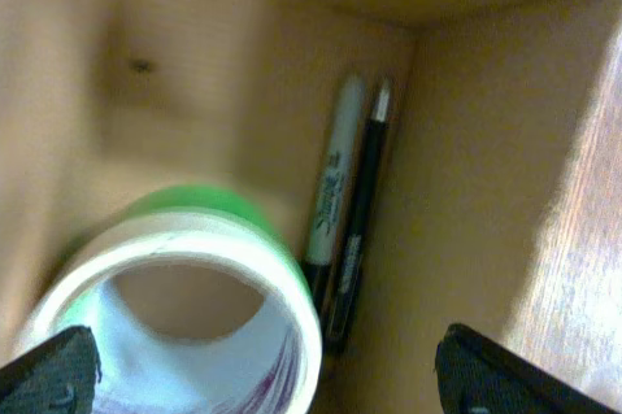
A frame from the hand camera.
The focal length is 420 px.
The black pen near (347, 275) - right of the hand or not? yes
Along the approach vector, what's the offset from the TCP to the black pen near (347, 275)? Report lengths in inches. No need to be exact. 4 inches ahead.
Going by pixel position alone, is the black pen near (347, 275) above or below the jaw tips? In the image, the black pen near (347, 275) is above the jaw tips.
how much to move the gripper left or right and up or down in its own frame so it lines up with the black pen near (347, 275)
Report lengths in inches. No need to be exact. It's 1 inch right and 2 inches down in the gripper's frame.
